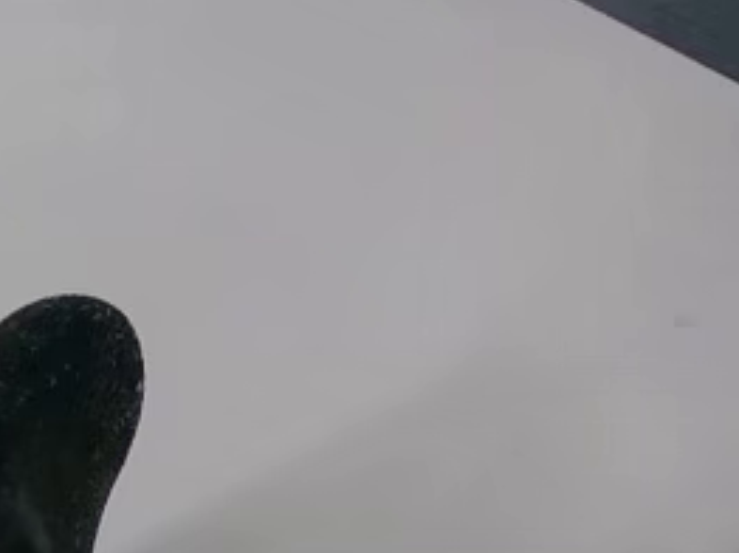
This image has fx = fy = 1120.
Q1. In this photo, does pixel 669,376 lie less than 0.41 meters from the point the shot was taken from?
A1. Yes.

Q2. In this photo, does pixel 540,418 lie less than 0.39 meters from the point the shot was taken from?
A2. Yes.

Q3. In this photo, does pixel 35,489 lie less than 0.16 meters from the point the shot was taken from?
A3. Yes.

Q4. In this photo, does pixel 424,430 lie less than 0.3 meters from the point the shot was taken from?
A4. Yes.

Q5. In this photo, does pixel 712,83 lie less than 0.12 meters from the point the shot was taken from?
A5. No.

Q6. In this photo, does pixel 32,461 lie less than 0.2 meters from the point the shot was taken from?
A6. Yes.

